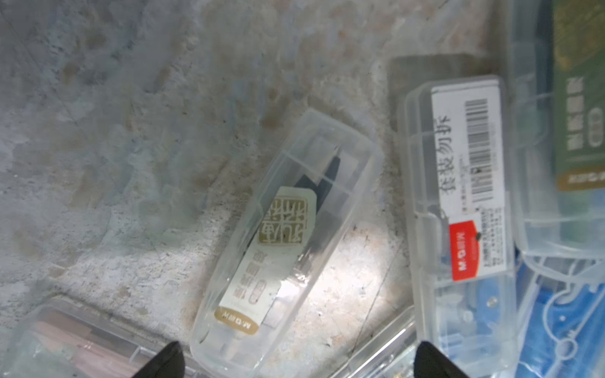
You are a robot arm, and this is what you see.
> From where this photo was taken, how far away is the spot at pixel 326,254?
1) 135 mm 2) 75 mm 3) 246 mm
1
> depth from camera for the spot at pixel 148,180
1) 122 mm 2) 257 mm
1
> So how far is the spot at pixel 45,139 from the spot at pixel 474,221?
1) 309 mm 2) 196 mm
2
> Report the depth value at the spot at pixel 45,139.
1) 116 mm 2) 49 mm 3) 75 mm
1
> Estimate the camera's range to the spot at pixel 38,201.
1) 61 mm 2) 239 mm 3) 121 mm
3
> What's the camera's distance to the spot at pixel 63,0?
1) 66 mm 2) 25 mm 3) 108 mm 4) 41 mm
3
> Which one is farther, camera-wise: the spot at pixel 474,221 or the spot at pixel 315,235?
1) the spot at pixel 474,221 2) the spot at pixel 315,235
2
